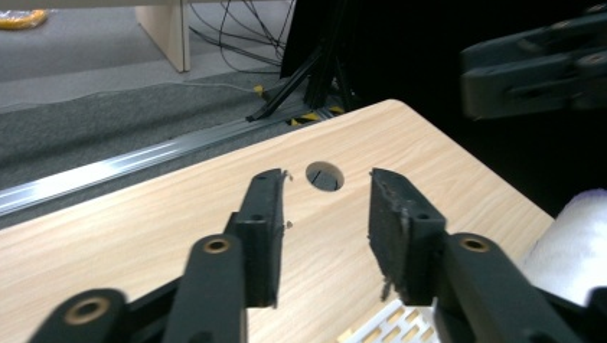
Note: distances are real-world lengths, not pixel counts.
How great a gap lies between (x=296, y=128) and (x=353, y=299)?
1167 millimetres

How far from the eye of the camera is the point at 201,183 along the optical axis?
1.106 feet

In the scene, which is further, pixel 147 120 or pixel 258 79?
pixel 258 79

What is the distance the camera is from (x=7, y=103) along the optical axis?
3.726 ft

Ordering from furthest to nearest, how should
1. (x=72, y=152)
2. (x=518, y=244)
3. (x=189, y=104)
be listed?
(x=189, y=104), (x=72, y=152), (x=518, y=244)

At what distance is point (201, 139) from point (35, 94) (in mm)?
657

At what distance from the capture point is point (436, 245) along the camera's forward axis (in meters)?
0.07

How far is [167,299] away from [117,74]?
63.68 inches

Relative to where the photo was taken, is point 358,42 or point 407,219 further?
point 358,42

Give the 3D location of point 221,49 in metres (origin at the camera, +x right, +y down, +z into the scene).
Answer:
(-0.457, -0.678, 1.734)

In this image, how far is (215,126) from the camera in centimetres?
129.9

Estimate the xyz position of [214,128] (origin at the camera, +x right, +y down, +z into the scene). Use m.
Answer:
(-0.366, -0.174, 1.280)

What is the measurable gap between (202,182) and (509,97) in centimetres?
28.5

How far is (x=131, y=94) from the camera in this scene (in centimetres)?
132.6

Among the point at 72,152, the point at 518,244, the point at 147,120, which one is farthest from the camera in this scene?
the point at 147,120

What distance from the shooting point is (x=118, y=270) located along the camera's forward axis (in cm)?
25.8

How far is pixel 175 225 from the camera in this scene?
29.7cm

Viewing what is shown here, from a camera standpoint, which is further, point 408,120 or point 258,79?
point 258,79

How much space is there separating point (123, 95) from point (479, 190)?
1.37 metres

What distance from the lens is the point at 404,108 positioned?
1.770 feet

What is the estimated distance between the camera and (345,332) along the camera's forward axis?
0.27 metres

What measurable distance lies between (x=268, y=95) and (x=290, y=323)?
135.7 cm

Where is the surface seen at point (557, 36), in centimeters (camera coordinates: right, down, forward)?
(13.7, -7.3, 16.8)
